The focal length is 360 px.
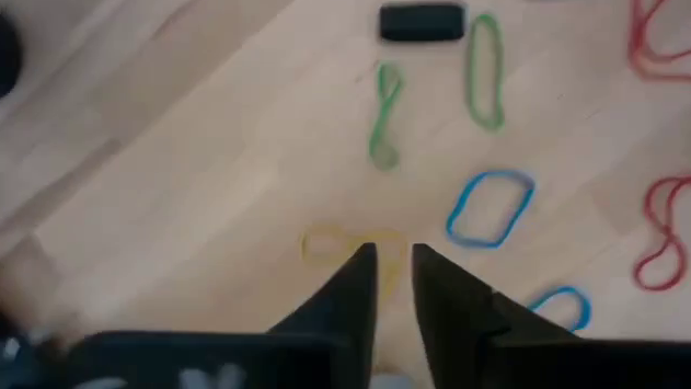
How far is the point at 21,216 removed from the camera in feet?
0.915

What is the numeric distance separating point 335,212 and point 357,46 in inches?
4.73

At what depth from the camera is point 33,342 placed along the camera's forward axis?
10.93 inches

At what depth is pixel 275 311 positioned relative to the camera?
0.267 metres

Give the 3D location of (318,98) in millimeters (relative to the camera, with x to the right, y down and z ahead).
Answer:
(-20, -70, 258)

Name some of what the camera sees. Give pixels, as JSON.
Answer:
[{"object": "thin tan rubber band", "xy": [342, 246]}, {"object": "twisted green band", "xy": [383, 116]}]

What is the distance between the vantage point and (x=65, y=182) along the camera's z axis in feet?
0.902

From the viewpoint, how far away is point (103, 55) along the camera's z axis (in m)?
0.269

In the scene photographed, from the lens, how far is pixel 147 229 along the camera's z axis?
272 millimetres

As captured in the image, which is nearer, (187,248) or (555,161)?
(555,161)

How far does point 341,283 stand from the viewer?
0.077 meters

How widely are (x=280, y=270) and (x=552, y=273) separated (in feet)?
0.651

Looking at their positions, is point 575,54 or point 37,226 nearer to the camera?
point 575,54

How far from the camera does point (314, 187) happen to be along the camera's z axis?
261mm

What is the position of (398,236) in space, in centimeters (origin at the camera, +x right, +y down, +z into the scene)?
(3.8, 3.0, 25.9)

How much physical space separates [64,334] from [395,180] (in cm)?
28.8

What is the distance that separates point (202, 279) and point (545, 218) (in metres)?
0.258
